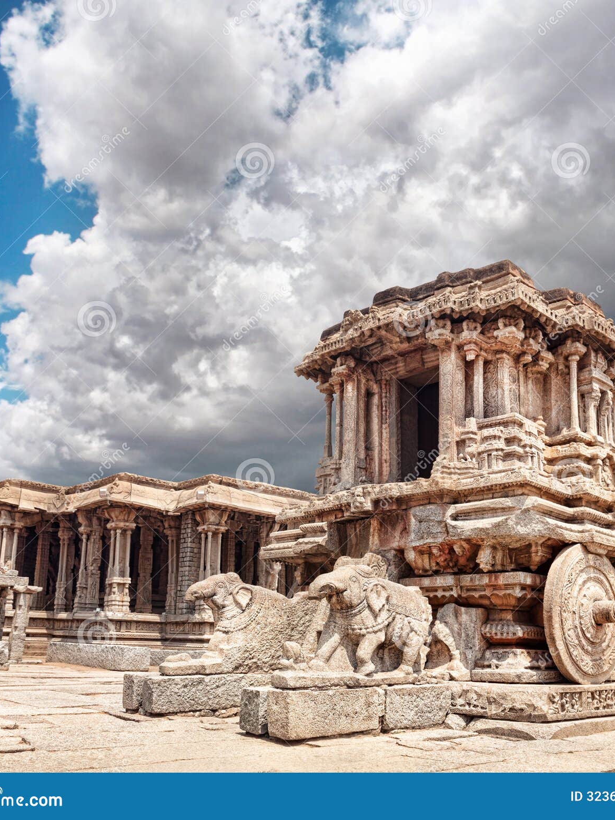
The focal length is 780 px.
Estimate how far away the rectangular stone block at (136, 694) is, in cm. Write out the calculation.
Endpoints: (137, 673), (128, 711)
True size ≈ 38.4 cm
Size in the image = √((137 - 128)² + (711 - 673)²) = 39 px
Distance from the camera = focal length · true size / size in the image = 780 · 38.4 / 39 = 768.0 cm
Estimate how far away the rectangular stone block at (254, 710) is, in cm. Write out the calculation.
Endpoints: (256, 686), (254, 735)
True size ≈ 39.9 cm
Size in the image = √((256 - 254)² + (735 - 686)²) = 49 px
Distance from the camera = focal length · true size / size in the image = 780 · 39.9 / 49 = 635.1 cm
